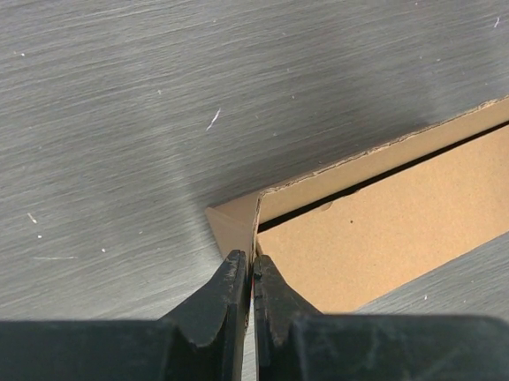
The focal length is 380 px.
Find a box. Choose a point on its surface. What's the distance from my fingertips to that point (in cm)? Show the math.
Where the fingertips would meet: at (247, 259), depth ≈ 14.9 cm
Box: at (357, 225), depth ≈ 19.2 cm
Ahead = object depth - fingertip depth = 19.2 - 14.9 = 4.3 cm
Right of the fingertips ≈ 5.4 cm
Down from the fingertips ≈ -1.2 cm
Distance = √(ahead² + right² + down²) = √(4.3² + 5.4² + (-1.2)²) = 7.0 cm
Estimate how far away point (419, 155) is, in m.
0.201
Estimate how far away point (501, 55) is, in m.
0.429
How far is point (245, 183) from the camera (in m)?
0.374
